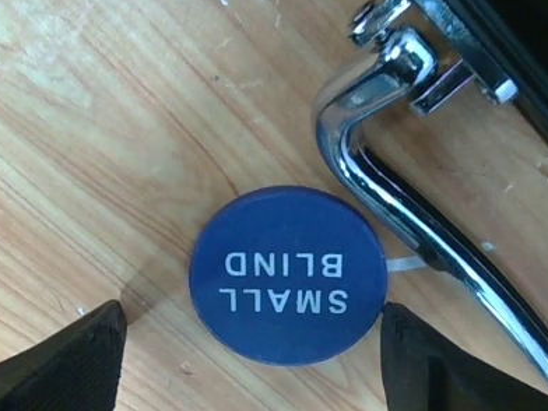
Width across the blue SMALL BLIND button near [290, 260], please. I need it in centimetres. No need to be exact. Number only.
5
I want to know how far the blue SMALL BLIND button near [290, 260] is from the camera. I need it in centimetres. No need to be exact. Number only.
14
